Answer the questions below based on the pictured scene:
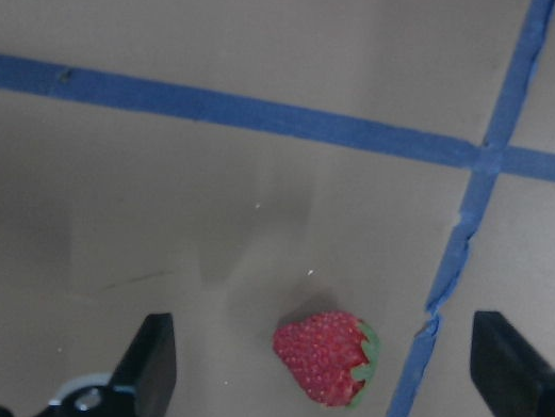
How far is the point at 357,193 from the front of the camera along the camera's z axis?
0.17m

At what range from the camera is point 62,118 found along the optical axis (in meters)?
0.15

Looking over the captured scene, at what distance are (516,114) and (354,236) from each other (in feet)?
0.22

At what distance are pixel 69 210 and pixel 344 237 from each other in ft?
0.30

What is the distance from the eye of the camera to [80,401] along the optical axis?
99 millimetres

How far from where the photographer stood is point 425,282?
18.5 centimetres

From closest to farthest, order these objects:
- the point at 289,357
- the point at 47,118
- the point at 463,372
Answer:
the point at 47,118 < the point at 289,357 < the point at 463,372

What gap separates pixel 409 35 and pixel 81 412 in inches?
5.24

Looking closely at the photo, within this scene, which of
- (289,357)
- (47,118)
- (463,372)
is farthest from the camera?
(463,372)

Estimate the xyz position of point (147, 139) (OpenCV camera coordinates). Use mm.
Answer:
(-40, -21, 153)

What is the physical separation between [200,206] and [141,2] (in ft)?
0.21

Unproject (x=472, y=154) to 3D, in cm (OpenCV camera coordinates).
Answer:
(6.6, -1.9, 16.9)

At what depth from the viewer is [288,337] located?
173 mm

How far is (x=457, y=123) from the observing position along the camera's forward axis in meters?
0.16

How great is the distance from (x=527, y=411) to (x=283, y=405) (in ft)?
0.35

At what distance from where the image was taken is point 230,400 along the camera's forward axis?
19.2 cm

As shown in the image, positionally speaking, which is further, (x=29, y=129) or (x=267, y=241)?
(x=267, y=241)

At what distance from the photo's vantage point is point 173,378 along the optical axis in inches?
5.72

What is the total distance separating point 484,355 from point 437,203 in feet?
0.19

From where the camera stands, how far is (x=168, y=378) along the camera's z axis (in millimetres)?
141

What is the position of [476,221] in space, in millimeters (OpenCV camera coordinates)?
(72, 5, 178)

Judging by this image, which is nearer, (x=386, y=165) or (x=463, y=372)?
(x=386, y=165)

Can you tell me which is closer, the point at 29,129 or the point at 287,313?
the point at 29,129
